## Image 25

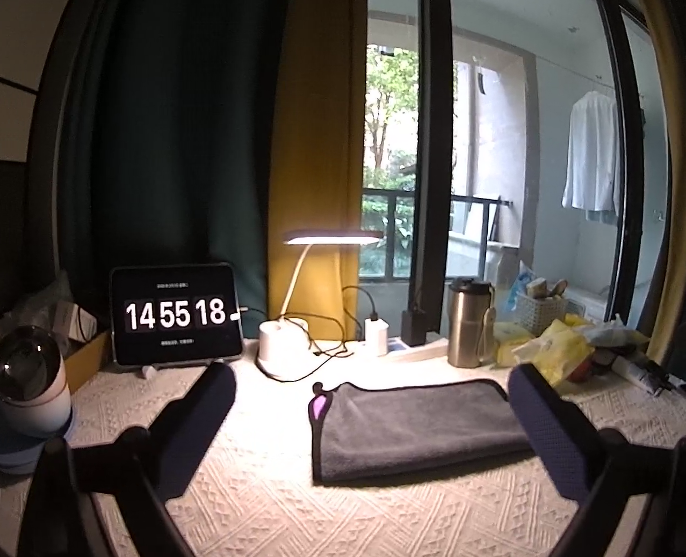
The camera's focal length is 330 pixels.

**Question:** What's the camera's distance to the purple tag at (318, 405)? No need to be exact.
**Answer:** 0.46 m

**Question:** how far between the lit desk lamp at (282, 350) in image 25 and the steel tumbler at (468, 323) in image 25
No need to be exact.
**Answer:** 0.33 m

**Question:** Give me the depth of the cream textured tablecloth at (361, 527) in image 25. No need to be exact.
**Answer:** 0.25 m

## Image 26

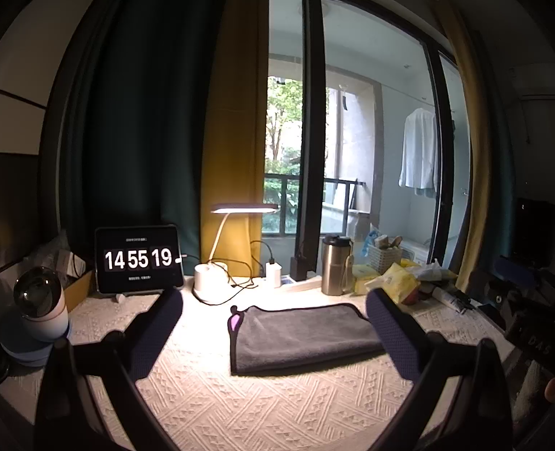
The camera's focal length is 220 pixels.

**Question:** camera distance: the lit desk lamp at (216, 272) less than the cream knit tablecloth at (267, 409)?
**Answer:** No

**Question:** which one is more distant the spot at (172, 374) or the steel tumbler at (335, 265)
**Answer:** The steel tumbler at (335, 265)

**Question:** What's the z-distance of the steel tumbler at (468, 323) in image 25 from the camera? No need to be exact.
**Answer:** 0.55 m

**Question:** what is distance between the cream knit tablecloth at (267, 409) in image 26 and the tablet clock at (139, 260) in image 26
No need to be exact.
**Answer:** 0.47 m

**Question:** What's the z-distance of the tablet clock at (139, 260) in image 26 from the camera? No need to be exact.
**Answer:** 0.50 m

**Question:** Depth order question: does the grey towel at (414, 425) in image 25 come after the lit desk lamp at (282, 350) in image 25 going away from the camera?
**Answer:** No

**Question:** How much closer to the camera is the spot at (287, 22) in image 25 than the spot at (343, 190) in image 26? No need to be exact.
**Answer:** 2.06 m

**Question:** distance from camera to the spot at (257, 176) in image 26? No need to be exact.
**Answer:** 0.59 m

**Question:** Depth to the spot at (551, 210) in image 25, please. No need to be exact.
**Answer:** 2.13 m

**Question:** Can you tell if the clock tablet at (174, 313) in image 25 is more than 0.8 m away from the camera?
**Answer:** No

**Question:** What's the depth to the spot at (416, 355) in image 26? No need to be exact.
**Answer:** 0.06 m

